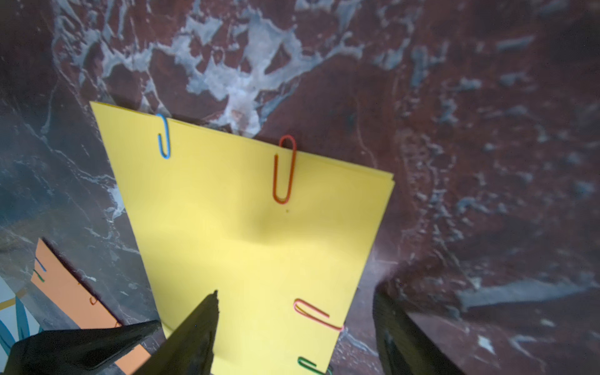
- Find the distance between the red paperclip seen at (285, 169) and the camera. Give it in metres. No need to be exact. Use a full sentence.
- The depth at the red paperclip seen at (285, 169) is 0.09 m.
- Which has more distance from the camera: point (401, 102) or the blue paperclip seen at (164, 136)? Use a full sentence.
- Checking the blue paperclip seen at (164, 136) against point (401, 102), the farther from the camera turns out to be the blue paperclip seen at (164, 136).
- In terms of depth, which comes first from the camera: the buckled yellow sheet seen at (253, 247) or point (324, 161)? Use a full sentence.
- Comparing how far the buckled yellow sheet seen at (253, 247) and point (324, 161) are from the camera, the nearer is point (324, 161).
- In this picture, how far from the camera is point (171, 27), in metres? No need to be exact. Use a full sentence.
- The depth at point (171, 27) is 0.08 m.
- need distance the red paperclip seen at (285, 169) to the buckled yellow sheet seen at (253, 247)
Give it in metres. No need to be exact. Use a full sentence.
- The red paperclip seen at (285, 169) and the buckled yellow sheet seen at (253, 247) sit about 0.05 m from each other.
